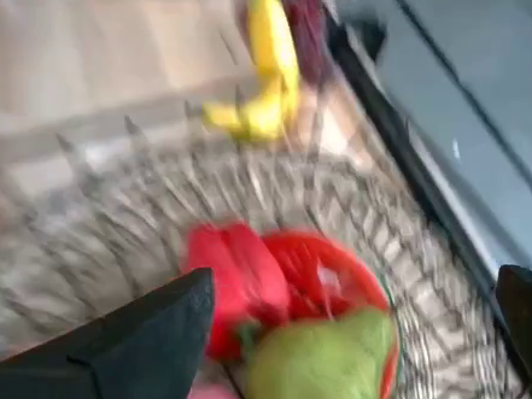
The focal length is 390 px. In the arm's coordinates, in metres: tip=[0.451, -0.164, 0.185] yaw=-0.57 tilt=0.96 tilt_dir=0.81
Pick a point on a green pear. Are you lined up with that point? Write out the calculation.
Green pear: at (319, 359)
Going straight down, the gripper lands at: (291, 364)
Offset right in the picture ~ 0.014 m
Offset up in the picture ~ 0.003 m
Picture right, in the arm's axes = (cos(yaw), sin(yaw)) = (cos(-0.57), sin(-0.57)) = (0.842, -0.540)
Picture up, in the arm's axes = (-sin(yaw), cos(yaw)) = (0.540, 0.842)
Move = offset right * picture right + offset up * picture up = 0.014 * (0.842, -0.540) + 0.003 * (0.540, 0.842) = (0.013, -0.005) m
Goal = tip + move = (0.451, -0.164) + (0.013, -0.005) = (0.464, -0.169) m
Length of the move = sqrt(0.013**2 + (-0.005)**2) = 0.014 m
Lined up (within 0.02 m)? 0.014 < 0.02, so yes
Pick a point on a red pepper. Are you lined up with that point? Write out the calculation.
Red pepper: at (227, 250)
Going straight down, the gripper lands at: (291, 364)
Offset right in the picture ~ -0.040 m
Offset up in the picture ~ 0.064 m
Picture right, in the arm's axes = (cos(yaw), sin(yaw)) = (cos(-0.57), sin(-0.57)) = (0.842, -0.540)
Picture up, in the arm's axes = (-sin(yaw), cos(yaw)) = (0.540, 0.842)
Move = offset right * picture right + offset up * picture up = -0.040 * (0.842, -0.540) + 0.064 * (0.540, 0.842) = (0.001, 0.075) m
Goal = tip + move = (0.451, -0.164) + (0.001, 0.075) = (0.452, -0.089) m
Length of the move = sqrt(0.001**2 + 0.075**2) = 0.075 m
Lined up (within 0.02 m)? 0.075 >= 0.02, so no
